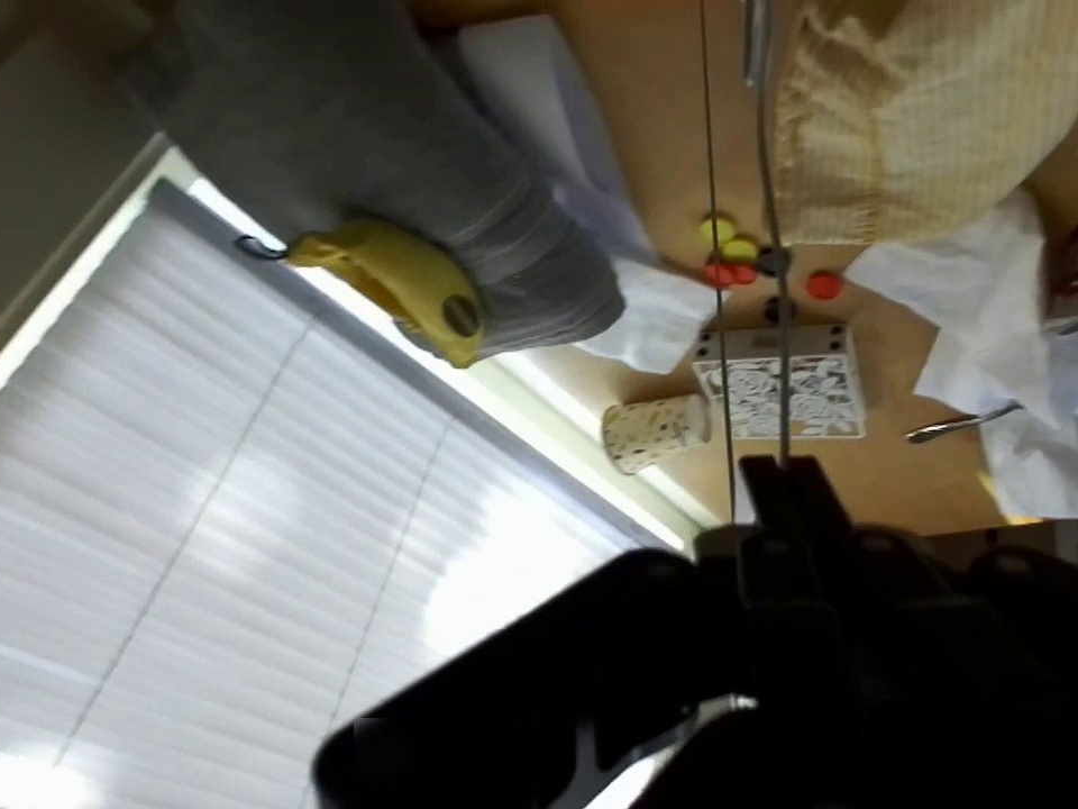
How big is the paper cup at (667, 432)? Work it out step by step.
Physical size ≈ 12.2 cm
Edges: (603, 442), (710, 427)
Apparent size = sqrt((710 - 603)^2 + (442 - 427)^2) = 108 px
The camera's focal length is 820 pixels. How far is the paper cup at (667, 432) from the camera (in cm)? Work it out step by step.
Depth = focal length * physical size / apparent size = 820 * 12.2 / 108 = 92.6 cm
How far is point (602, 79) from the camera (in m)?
0.627
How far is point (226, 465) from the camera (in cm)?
73.6
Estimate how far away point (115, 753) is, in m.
0.634
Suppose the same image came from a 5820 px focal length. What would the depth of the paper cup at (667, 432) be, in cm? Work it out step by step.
Depth = focal length * physical size / apparent size = 5820 * 12.2 / 108 = 657.4 cm
